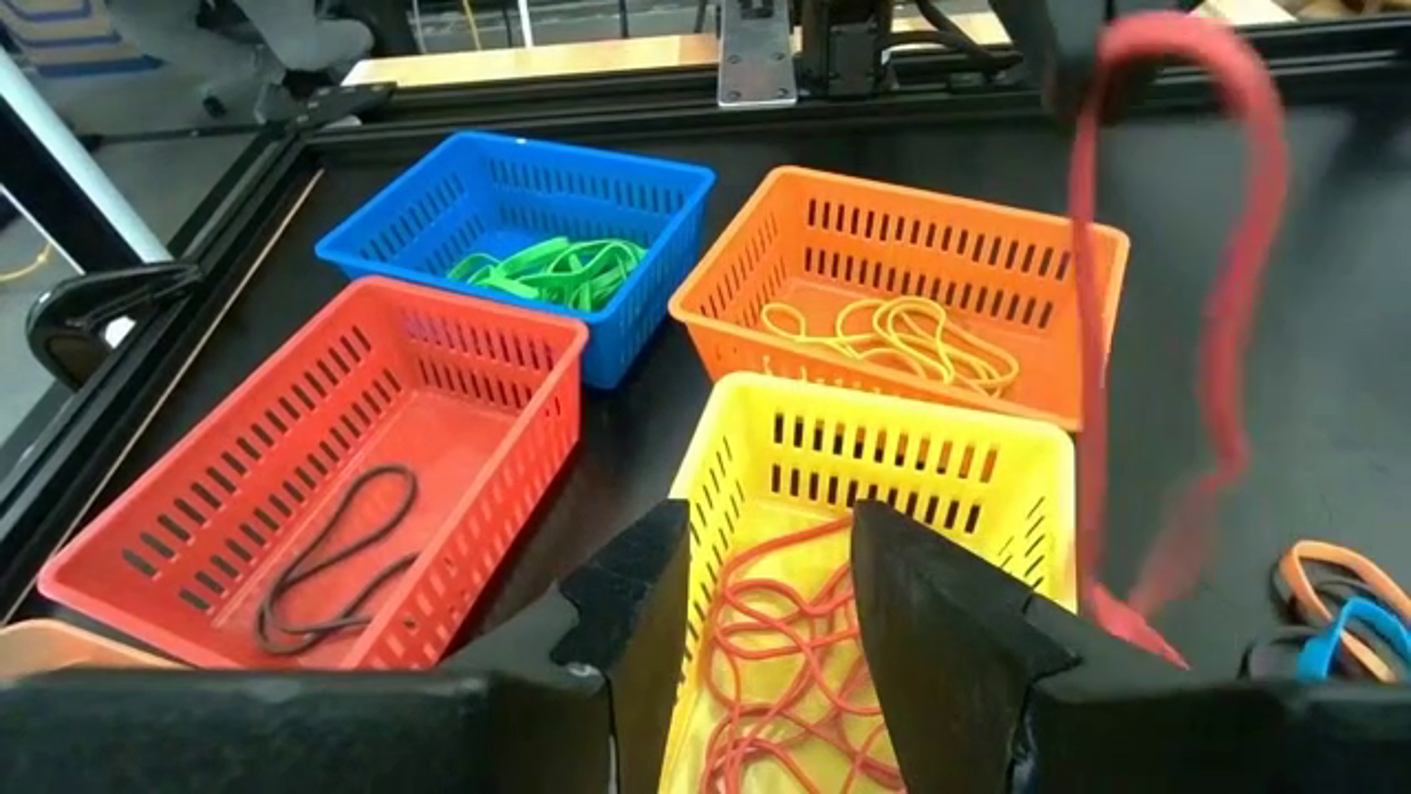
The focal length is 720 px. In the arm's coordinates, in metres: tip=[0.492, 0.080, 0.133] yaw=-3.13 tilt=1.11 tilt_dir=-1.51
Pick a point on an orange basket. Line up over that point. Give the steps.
Orange basket: pixel (834, 241)
Going straight down, the gripper lands at: (794, 788)
Gap right in the picture: about 0.037 m
Gap up in the picture: about 0.229 m
Picture right, in the arm's axes = (cos(yaw), sin(yaw)) = (cos(-3.13), sin(-3.13)) = (-1.000, -0.012)
Picture up, in the arm's axes = (-sin(yaw), cos(yaw)) = (0.012, -1.000)
Move = gap right * picture right + gap up * picture up = 0.037 * (-1.000, -0.012) + 0.229 * (0.012, -1.000) = (-0.034, -0.229) m
New position = tip + move = (0.492, 0.080) + (-0.034, -0.229) = (0.458, -0.149) m
Length of the move = sqrt((-0.034)^2 + (-0.229)^2) = 0.232 m
Lined up before the move (within 0.02 m)? 0.232 >= 0.02, so no
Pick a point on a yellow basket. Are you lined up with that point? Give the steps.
Yellow basket: pixel (805, 448)
Going straight down, the gripper lands at: (794, 788)
Gap right in the picture: about 0.012 m
Gap up in the picture: about 0.099 m
Picture right, in the arm's axes = (cos(yaw), sin(yaw)) = (cos(-3.13), sin(-3.13)) = (-1.000, -0.012)
Picture up, in the arm's axes = (-sin(yaw), cos(yaw)) = (0.012, -1.000)
Move = gap right * picture right + gap up * picture up = 0.012 * (-1.000, -0.012) + 0.099 * (0.012, -1.000) = (-0.011, -0.099) m
New position = tip + move = (0.492, 0.080) + (-0.011, -0.099) = (0.481, -0.019) m
Length of the move = sqrt((-0.011)^2 + (-0.099)^2) = 0.100 m
Lined up (within 0.02 m)? 0.100 >= 0.02, so no
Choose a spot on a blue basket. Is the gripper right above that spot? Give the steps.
Blue basket: pixel (497, 195)
Going straight down, the gripper lands at: (794, 788)
Gap right in the picture: about -0.141 m
Gap up in the picture: about 0.291 m
Picture right, in the arm's axes = (cos(yaw), sin(yaw)) = (cos(-3.13), sin(-3.13)) = (-1.000, -0.012)
Picture up, in the arm's axes = (-sin(yaw), cos(yaw)) = (0.012, -1.000)
Move = gap right * picture right + gap up * picture up = -0.141 * (-1.000, -0.012) + 0.291 * (0.012, -1.000) = (0.144, -0.289) m
New position = tip + move = (0.492, 0.080) + (0.144, -0.289) = (0.636, -0.209) m
Length of the move = sqrt(0.144^2 + (-0.289)^2) = 0.323 m
Lined up (within 0.02 m)? 0.323 >= 0.02, so no
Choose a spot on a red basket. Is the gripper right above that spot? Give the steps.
Red basket: pixel (424, 378)
Going straight down, the gripper lands at: (794, 788)
Gap right in the picture: about -0.154 m
Gap up in the picture: about 0.167 m
Picture right, in the arm's axes = (cos(yaw), sin(yaw)) = (cos(-3.13), sin(-3.13)) = (-1.000, -0.012)
Picture up, in the arm's axes = (-sin(yaw), cos(yaw)) = (0.012, -1.000)
Move = gap right * picture right + gap up * picture up = -0.154 * (-1.000, -0.012) + 0.167 * (0.012, -1.000) = (0.156, -0.165) m
New position = tip + move = (0.492, 0.080) + (0.156, -0.165) = (0.648, -0.085) m
Length of the move = sqrt(0.156^2 + (-0.165)^2) = 0.227 m
Lined up (within 0.02 m)? 0.227 >= 0.02, so no
